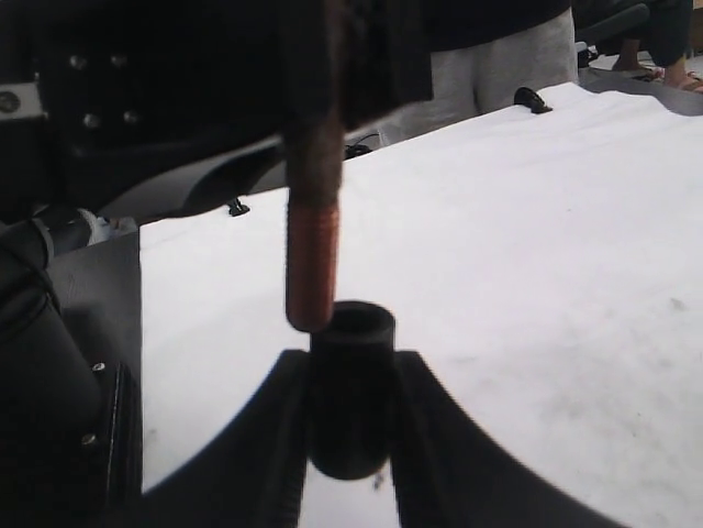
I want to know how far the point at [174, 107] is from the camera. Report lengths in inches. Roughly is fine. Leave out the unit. 4
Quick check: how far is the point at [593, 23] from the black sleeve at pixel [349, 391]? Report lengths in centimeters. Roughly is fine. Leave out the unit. 265
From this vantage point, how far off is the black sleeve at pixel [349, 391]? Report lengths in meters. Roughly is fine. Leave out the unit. 0.11
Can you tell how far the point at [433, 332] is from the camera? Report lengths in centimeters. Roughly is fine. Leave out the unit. 38
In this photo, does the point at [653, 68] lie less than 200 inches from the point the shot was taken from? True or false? True
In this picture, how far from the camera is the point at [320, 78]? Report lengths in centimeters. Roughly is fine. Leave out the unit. 7
